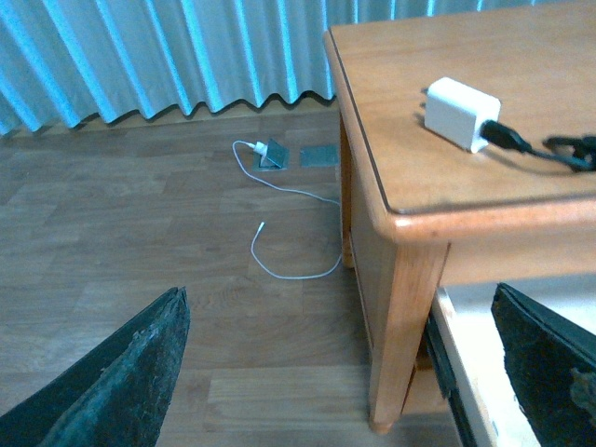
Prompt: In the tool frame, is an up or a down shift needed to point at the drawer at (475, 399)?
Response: down

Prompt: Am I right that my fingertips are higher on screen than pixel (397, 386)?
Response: yes

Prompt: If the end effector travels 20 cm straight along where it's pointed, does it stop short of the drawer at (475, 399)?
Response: no

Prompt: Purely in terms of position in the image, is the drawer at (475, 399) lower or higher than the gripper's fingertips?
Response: lower

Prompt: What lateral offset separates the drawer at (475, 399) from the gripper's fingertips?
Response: 12.3 cm right

